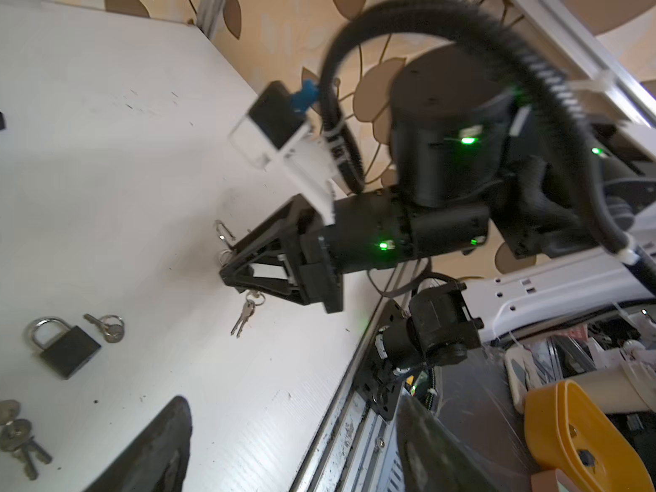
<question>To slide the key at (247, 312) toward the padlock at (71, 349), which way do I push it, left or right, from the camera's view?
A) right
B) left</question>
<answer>B) left</answer>
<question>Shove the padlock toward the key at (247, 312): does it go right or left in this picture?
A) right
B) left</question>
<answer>A) right</answer>
